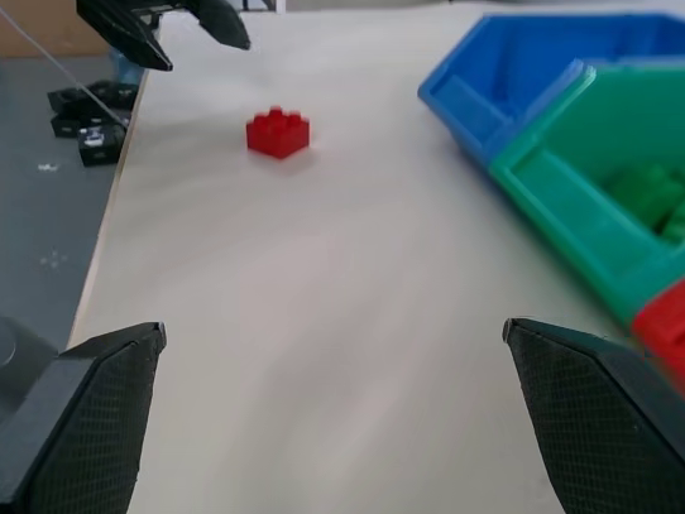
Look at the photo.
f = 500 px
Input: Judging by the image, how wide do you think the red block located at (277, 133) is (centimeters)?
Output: 4.3 centimeters.
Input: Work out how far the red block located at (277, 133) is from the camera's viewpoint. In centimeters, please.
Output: 33.0 centimeters.
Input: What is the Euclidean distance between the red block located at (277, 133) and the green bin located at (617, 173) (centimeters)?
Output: 20.5 centimeters.
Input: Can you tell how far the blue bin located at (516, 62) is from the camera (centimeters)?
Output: 35.0 centimeters.
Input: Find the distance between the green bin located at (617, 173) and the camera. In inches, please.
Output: 10.8 inches.
